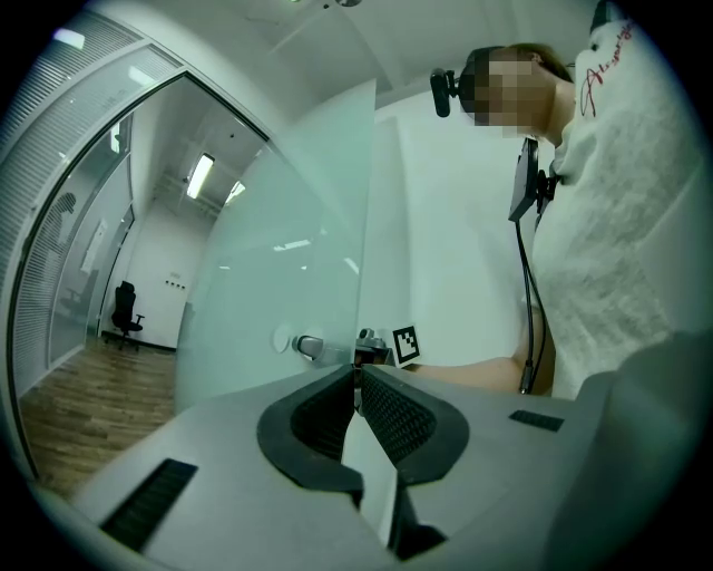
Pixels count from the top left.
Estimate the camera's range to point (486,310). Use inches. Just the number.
12.4

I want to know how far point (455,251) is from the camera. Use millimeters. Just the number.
387

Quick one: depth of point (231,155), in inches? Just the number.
81.0

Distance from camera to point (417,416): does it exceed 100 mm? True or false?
False

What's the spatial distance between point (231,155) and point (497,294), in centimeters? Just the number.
374.6

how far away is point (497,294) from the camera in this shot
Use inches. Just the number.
12.2

